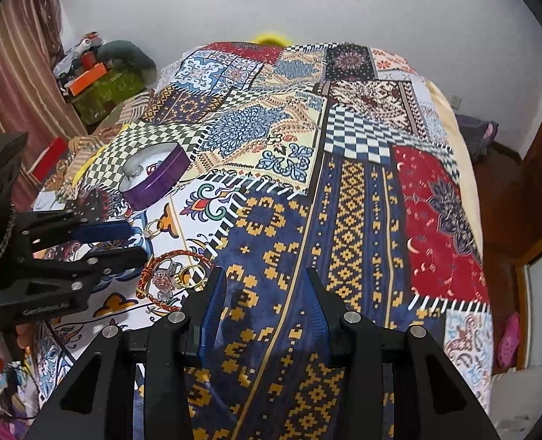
Operator: How much distance separates the camera from the point at x=79, y=112 in inches?
Robot: 44.2 inches.
Operator: Compute the depth of the point at x=72, y=203 in camera coordinates. (Unit: inches)
Robot: 12.6 inches.
Operator: distance from camera to the point at x=240, y=195 in inches?
Robot: 8.0 inches.
